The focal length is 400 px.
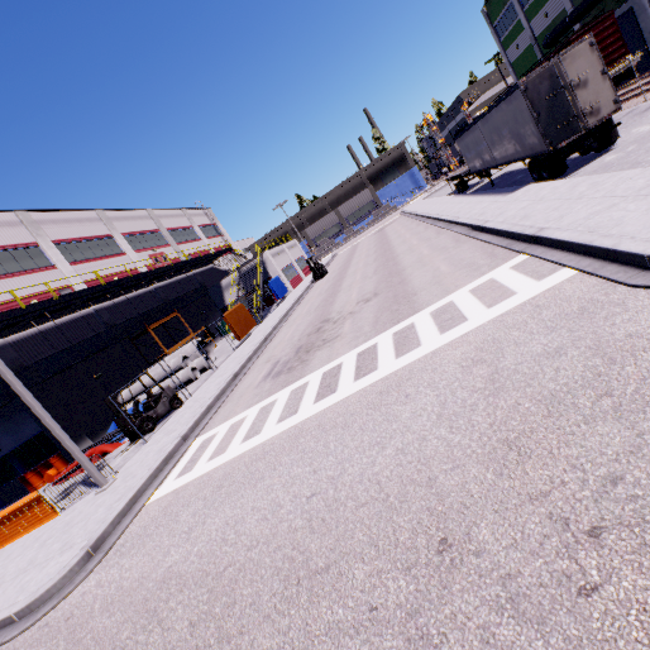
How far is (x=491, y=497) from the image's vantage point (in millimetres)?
3802

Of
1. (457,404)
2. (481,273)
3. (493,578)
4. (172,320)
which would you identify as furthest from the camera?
(172,320)

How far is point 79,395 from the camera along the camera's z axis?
2400cm

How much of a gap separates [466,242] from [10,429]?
25008 mm

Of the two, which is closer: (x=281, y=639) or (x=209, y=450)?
(x=281, y=639)

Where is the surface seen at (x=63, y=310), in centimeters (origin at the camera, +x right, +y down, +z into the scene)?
(-1638, -88, 2600)

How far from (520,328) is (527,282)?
1.96 m

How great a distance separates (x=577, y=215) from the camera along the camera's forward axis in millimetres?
9041

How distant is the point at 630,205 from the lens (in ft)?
25.2

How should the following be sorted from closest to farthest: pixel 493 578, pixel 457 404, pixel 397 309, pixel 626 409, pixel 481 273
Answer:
pixel 493 578, pixel 626 409, pixel 457 404, pixel 481 273, pixel 397 309

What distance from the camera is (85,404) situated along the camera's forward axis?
24.1 meters

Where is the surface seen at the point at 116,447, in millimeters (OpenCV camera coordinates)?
(-9329, 5516, 18369)

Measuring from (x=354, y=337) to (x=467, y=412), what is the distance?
698 cm

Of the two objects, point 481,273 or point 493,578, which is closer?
point 493,578

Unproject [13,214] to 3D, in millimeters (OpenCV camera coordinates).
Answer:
(-20147, -7135, 27046)

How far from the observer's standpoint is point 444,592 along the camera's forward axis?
3.23 m

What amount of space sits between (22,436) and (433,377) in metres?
24.6

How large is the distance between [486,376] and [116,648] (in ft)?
20.1

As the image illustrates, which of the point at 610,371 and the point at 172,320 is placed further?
the point at 172,320

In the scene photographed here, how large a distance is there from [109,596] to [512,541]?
261 inches

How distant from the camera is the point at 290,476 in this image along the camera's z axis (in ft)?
21.7

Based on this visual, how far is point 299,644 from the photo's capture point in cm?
362

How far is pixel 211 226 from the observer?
5616cm
